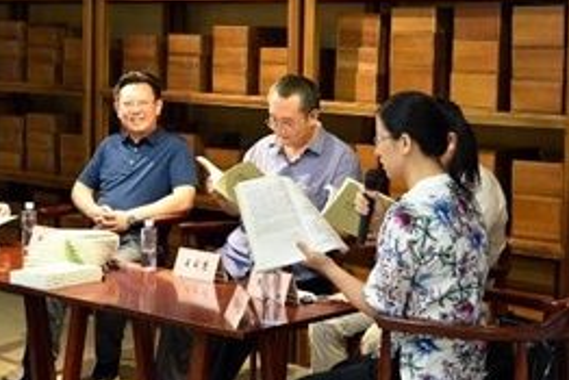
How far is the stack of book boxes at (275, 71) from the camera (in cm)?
547.7
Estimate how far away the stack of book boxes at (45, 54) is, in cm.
642.6
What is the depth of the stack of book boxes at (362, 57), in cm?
511.3
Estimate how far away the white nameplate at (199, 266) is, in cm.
406.6
